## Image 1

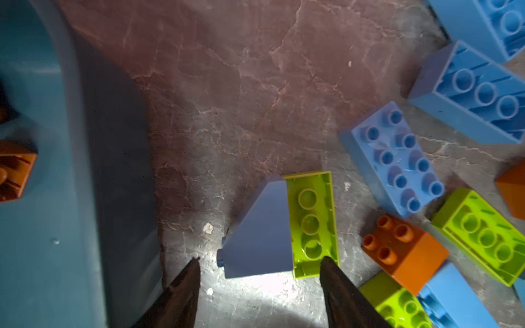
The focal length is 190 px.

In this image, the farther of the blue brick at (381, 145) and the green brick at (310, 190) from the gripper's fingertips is the blue brick.
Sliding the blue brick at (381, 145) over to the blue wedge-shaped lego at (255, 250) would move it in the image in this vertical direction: down.
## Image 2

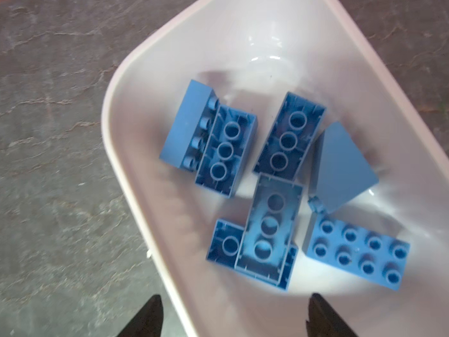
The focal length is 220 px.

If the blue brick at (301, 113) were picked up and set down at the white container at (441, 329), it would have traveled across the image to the right.
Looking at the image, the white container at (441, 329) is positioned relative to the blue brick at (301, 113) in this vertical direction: down.
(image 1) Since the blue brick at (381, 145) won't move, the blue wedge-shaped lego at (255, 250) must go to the right in the image to meet it.
